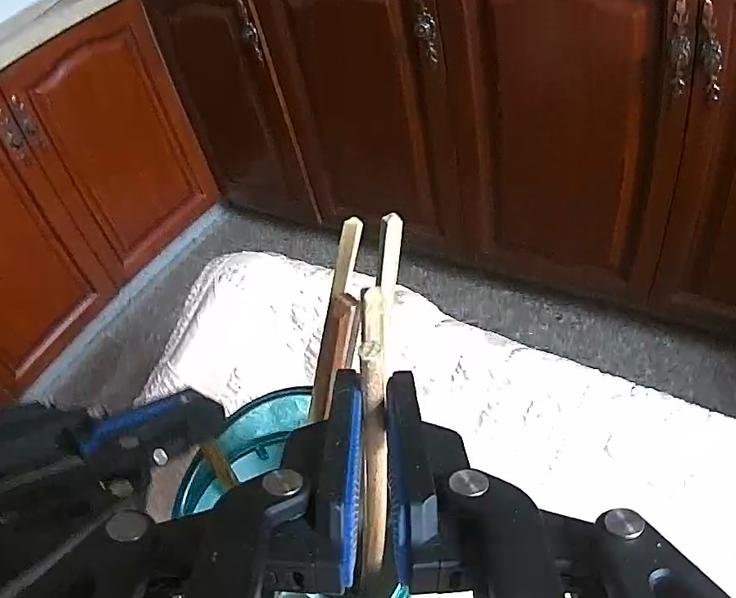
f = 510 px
depth excess of the spot at pixel (254,173) over the spot at pixel (274,64): 0.332 m
the spot at pixel (344,181) depth estimate: 1.129 m
farther-by the spot at pixel (433,114) vs the spot at pixel (34,531): 0.747 m
Euclidean distance the spot at pixel (254,173) to the spot at pixel (344,181): 0.311 m
the spot at pixel (663,344) distance from viewpoint: 0.905 m
